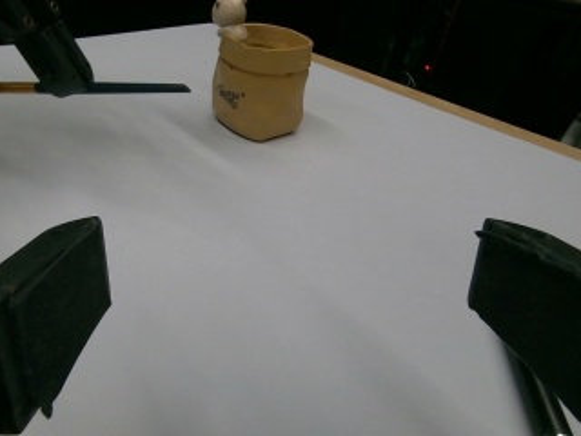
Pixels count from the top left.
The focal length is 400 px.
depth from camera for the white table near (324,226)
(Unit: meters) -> 0.258 m
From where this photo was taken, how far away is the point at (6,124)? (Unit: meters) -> 0.302 m
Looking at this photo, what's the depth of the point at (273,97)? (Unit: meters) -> 0.313 m
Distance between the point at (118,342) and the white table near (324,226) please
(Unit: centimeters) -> 14.1 cm
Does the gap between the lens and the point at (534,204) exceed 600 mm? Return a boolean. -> false
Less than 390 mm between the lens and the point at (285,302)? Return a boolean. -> true
